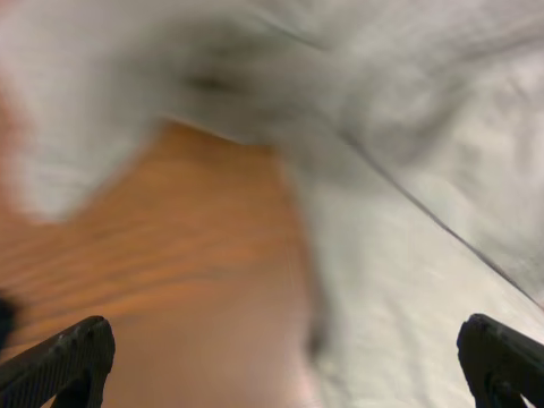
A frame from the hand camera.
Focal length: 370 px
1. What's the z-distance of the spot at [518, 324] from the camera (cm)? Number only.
26.2
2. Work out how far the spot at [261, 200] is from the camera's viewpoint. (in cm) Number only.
28.8
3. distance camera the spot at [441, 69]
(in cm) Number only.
28.4
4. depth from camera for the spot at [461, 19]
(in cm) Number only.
28.6
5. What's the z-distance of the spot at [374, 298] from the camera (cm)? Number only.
27.4
